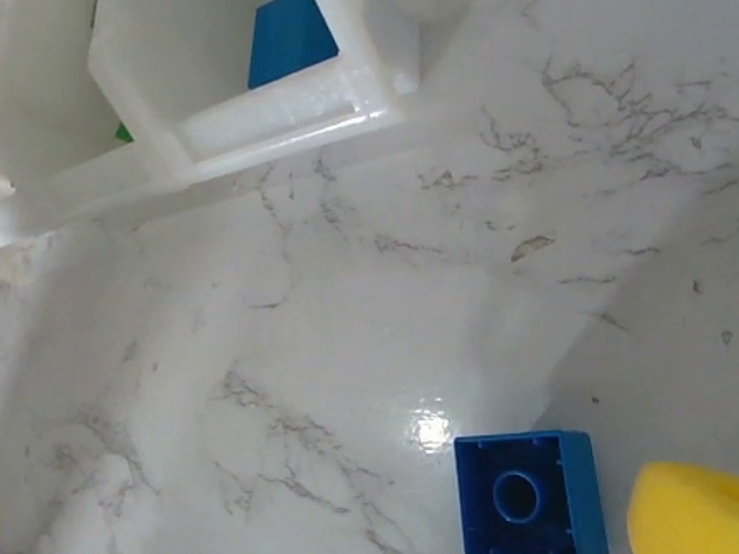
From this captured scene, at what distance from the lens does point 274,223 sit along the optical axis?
0.289 m

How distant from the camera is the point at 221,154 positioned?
0.877 feet

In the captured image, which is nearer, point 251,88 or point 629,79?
point 629,79

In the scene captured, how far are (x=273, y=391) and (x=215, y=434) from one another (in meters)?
0.039

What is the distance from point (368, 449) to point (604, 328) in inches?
3.61

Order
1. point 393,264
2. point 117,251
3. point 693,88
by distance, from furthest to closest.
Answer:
point 117,251 > point 393,264 > point 693,88

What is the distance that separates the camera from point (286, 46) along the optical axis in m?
0.256

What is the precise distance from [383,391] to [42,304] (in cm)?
28.7

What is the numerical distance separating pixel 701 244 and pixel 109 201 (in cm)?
27.0

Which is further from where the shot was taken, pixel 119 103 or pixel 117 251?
pixel 117 251

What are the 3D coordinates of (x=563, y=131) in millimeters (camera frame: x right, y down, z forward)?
(62, -47, 213)

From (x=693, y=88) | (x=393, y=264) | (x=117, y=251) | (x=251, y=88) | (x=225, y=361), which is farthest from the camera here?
(x=117, y=251)

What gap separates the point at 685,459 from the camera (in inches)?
6.88

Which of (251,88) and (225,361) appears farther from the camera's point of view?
(225,361)

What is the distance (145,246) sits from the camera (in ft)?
1.153

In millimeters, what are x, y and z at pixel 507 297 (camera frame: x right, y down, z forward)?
(44, 6, 214)

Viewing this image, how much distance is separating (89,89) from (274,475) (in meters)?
0.251

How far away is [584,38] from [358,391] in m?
0.144

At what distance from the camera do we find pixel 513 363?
20.8cm

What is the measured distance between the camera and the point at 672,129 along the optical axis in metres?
0.193

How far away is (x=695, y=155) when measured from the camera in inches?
7.37

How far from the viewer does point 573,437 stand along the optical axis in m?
0.177

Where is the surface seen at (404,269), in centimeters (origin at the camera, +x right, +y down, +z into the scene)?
(1.2, -0.3, 24.0)
